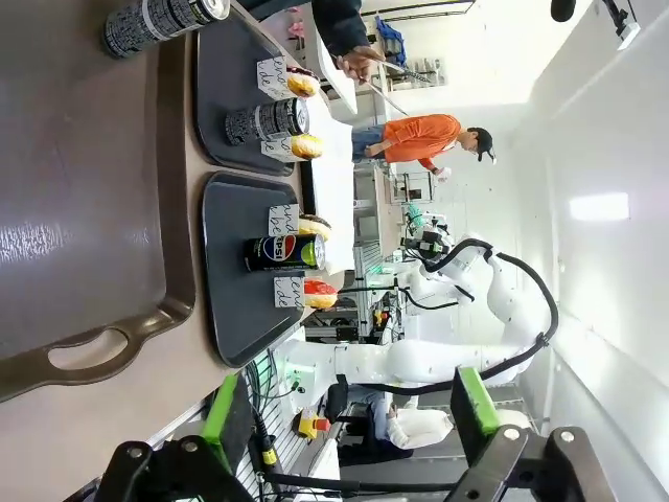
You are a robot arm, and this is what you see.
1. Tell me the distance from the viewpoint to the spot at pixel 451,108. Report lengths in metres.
4.749 m
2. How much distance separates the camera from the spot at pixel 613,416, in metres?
2.450 m
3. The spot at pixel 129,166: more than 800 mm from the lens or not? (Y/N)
N
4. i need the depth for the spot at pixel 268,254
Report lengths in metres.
0.533 m
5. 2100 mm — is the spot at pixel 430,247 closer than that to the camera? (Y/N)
Y
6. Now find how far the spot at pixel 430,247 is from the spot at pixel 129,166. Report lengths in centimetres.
108.8 cm
